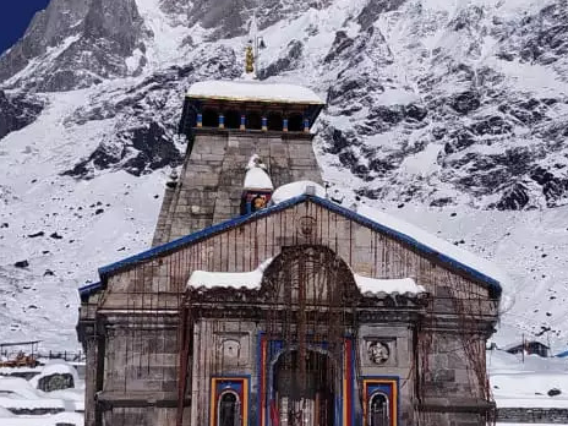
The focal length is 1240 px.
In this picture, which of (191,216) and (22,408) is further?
(22,408)

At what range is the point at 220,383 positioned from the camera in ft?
97.4

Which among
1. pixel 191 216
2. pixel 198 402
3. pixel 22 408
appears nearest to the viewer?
pixel 198 402

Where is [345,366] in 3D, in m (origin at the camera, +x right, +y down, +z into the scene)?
(1.50, 3.73, 29.95)

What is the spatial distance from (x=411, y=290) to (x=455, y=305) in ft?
5.07

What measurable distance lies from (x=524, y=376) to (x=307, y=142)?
15.8 meters

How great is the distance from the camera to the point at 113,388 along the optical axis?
97.2 feet

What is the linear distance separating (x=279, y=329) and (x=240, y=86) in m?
12.4

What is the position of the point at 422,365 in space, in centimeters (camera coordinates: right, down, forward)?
(345, 379, 3062)

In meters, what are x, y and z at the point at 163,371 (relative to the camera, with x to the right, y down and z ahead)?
(-2.90, 3.82, 29.80)

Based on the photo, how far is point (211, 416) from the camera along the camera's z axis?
96.9ft

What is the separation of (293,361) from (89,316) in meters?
6.35

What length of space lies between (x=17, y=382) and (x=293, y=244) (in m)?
30.5

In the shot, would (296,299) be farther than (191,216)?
No

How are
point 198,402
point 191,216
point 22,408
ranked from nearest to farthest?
point 198,402 < point 191,216 < point 22,408

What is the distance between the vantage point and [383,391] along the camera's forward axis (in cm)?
3017

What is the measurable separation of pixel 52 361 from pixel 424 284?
43.9m

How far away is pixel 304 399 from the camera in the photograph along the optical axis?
30.4 meters

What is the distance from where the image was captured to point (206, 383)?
29.6 metres

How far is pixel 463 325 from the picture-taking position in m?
31.3

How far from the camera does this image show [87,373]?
34.7 metres

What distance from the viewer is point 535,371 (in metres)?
64.5

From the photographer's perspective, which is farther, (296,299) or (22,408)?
(22,408)
